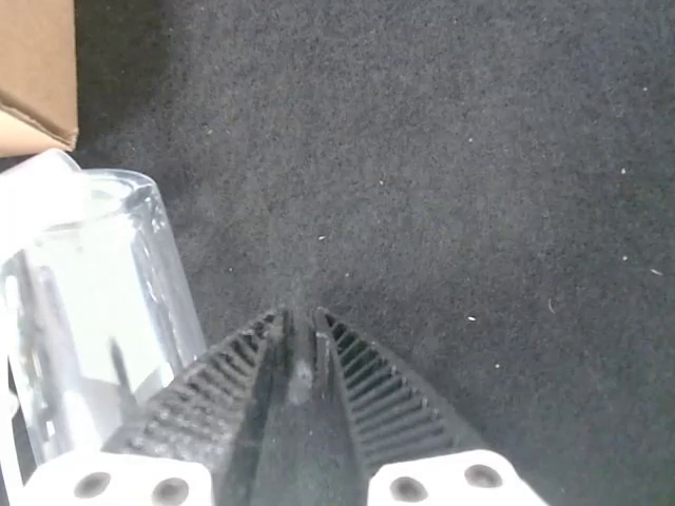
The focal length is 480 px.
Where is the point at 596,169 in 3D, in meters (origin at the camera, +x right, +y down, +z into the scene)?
(0.084, -0.025, 0.152)

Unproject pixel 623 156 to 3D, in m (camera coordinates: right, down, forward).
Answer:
(0.092, -0.029, 0.152)

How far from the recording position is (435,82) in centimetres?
15.7

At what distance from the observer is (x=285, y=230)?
159 millimetres

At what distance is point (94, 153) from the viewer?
0.541 ft

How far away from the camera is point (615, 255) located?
0.494ft

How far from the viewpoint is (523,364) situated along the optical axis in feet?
0.495

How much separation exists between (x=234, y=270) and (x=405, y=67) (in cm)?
8.8

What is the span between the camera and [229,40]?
0.538 ft

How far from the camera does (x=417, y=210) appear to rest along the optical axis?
6.13 inches

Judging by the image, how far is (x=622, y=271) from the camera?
0.150m

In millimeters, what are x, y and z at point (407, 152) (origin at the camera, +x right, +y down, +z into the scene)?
(25, -31, 157)

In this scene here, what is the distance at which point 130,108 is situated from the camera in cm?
16.5

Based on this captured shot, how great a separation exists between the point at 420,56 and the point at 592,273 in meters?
0.089

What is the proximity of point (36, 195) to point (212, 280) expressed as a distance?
0.193 feet

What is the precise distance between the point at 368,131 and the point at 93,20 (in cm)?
10.5

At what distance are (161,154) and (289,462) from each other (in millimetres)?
111

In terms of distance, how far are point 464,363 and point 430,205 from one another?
52 millimetres
